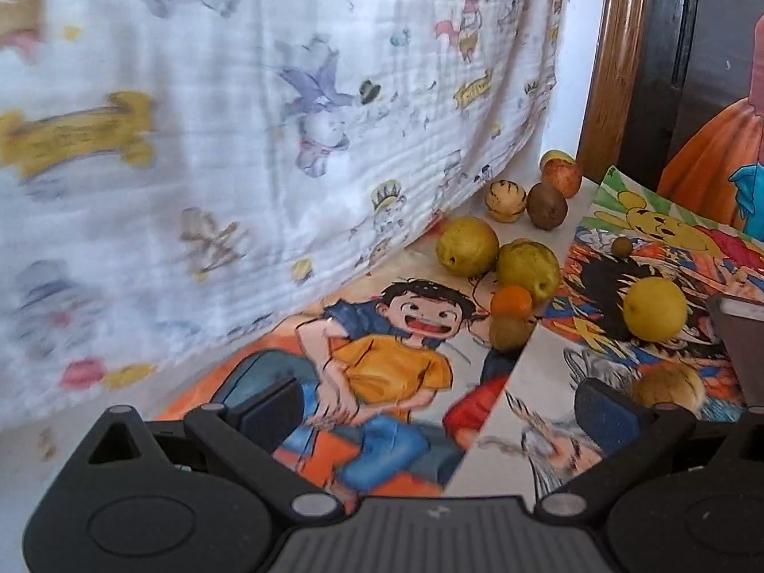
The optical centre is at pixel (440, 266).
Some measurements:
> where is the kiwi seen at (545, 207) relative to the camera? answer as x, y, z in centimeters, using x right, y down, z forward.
(12.7, -8.6, 49.9)
